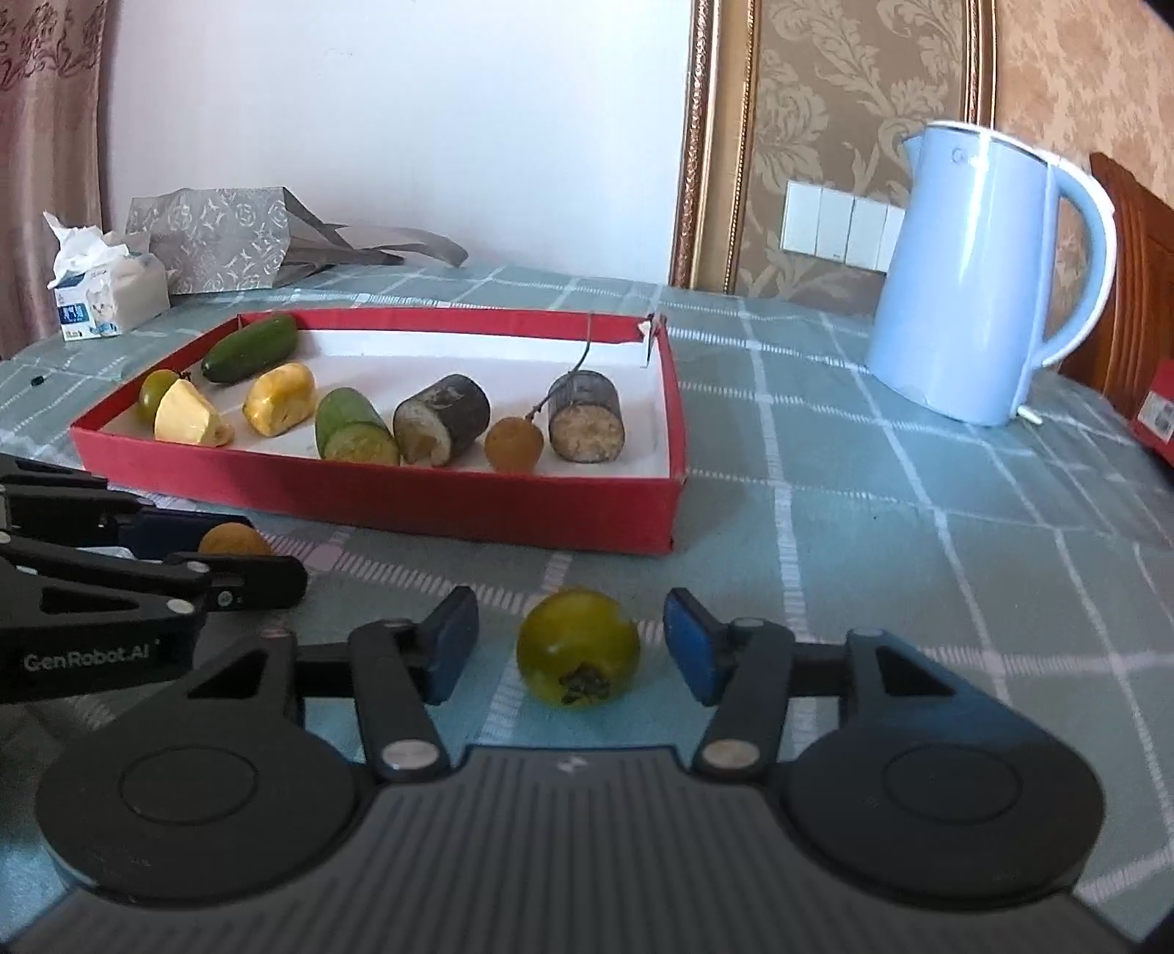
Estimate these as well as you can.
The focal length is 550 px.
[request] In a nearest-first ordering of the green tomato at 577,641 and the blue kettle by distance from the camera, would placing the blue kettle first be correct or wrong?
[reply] Wrong
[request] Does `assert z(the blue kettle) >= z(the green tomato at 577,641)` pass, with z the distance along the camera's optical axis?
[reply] Yes
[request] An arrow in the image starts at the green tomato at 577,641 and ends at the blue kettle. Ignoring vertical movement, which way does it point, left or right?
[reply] Right
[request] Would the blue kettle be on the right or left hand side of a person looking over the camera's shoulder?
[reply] Right
